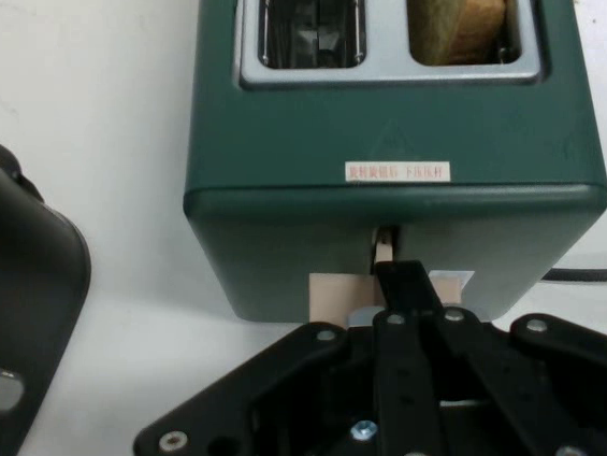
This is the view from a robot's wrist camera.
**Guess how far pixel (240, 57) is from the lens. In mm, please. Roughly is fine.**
205

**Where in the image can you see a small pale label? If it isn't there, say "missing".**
(399, 171)

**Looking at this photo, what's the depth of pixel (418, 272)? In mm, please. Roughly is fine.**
184

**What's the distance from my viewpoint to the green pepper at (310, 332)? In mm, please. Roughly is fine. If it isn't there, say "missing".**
missing

